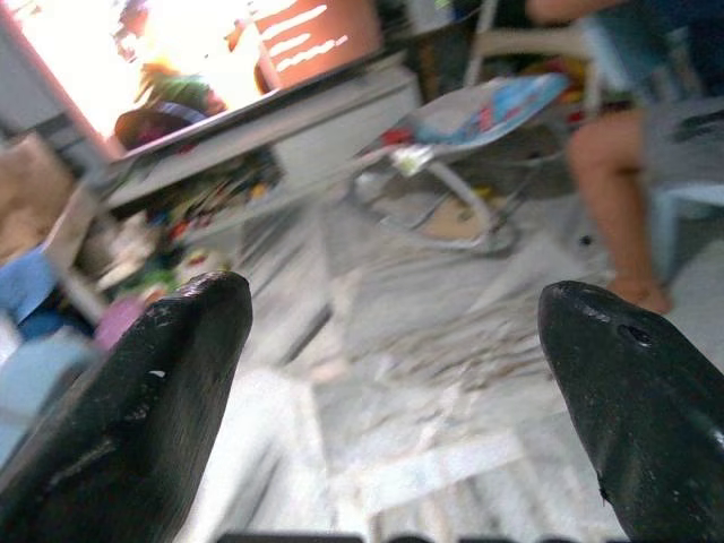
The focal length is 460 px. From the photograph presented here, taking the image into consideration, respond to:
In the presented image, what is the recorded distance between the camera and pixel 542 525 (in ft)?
2.475

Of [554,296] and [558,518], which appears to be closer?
[554,296]

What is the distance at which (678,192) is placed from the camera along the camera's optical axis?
2.771ft

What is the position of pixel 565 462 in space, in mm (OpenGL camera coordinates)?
(351, -336, -810)

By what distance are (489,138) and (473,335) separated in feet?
1.454

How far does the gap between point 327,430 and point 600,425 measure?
3.209 ft

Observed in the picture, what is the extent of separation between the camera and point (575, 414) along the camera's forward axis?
90 mm

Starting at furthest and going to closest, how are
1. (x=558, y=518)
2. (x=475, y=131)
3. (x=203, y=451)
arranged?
(x=475, y=131) → (x=558, y=518) → (x=203, y=451)

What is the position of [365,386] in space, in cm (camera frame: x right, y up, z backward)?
(0.0, -26.0, -104.7)

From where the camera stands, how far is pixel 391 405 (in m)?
0.990

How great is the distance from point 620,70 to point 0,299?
1.531 meters

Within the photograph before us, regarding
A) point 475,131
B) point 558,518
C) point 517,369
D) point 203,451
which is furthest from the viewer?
point 475,131

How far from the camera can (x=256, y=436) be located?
1.044m

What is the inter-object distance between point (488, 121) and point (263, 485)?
1030 mm

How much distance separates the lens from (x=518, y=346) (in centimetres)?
99.4

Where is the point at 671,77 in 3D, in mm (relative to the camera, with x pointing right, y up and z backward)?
(528, 336, -793)

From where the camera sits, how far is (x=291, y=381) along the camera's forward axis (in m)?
1.126

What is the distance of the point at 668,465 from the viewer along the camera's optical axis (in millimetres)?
63

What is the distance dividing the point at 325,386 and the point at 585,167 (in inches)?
28.36

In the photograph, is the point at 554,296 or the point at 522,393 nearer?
the point at 554,296

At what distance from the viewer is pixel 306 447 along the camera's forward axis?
0.983m

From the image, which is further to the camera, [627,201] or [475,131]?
[475,131]

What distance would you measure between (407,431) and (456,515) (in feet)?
0.604
